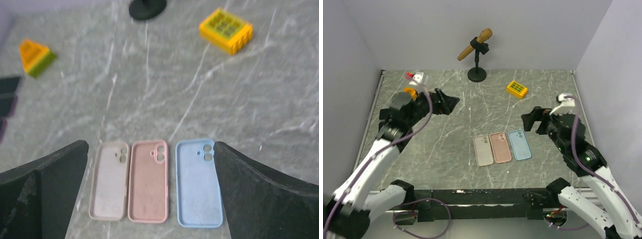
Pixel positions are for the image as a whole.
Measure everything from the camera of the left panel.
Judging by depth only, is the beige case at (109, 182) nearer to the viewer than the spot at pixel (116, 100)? Yep
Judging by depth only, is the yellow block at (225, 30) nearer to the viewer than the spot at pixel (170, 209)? Nope
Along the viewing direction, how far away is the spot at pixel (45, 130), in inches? ~21.6 inches
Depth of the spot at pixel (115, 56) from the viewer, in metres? ~0.573 metres
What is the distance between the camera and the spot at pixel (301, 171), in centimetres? ~35.4 centimetres
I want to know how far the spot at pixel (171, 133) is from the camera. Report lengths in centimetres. ~44.5 centimetres
